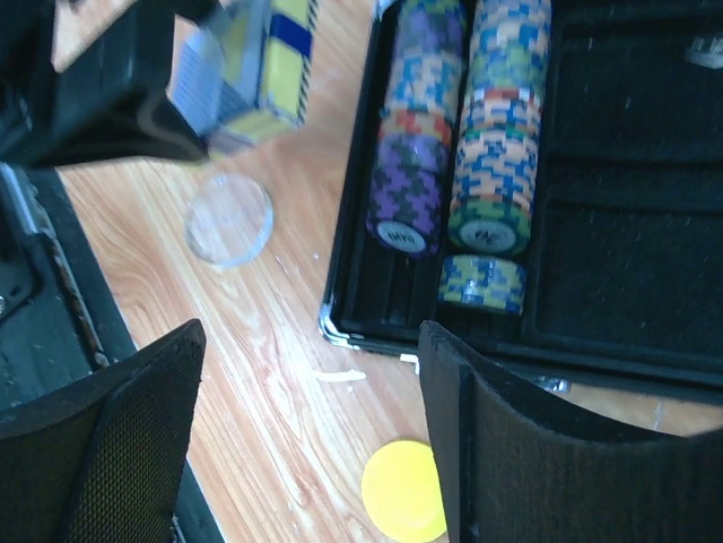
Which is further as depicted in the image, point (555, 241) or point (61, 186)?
point (61, 186)

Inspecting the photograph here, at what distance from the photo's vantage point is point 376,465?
0.259 meters

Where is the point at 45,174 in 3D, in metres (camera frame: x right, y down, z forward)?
(-0.266, -0.081, 0.391)

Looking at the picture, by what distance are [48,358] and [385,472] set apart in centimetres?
26.0

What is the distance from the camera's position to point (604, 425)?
0.242 feet

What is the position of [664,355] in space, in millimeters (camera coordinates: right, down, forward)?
(131, 36, 216)

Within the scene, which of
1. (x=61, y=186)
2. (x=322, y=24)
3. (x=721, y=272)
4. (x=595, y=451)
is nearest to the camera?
(x=595, y=451)

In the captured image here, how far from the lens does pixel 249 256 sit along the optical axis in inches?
12.30

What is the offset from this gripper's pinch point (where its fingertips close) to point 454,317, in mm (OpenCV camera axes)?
(60, 4, 93)

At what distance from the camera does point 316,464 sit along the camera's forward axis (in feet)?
0.894

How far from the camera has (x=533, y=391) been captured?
9.4cm

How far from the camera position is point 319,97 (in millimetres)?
324

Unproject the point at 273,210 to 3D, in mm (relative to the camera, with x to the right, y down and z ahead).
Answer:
(-58, -40, 315)

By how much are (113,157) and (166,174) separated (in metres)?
0.158

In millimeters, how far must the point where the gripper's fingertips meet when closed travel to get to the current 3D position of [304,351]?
144

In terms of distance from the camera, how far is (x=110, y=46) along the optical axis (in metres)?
0.117

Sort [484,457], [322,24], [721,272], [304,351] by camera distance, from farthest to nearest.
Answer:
[322,24], [304,351], [721,272], [484,457]

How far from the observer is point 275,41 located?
0.587 ft

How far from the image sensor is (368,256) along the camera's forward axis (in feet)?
0.879

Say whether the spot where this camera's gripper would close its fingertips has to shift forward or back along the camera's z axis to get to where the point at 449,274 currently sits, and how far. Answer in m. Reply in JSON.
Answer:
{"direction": "forward", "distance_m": 0.084}

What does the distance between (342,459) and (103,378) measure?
7.79 inches

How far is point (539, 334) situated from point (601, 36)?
0.166 metres

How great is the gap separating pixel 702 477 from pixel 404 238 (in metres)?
0.216

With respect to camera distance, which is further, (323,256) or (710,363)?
(323,256)

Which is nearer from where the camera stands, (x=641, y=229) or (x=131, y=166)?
(x=641, y=229)

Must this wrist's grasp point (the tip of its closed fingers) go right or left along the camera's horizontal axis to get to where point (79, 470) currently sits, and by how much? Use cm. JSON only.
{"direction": "left", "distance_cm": 2.8}

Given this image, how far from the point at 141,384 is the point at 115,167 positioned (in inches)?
12.63
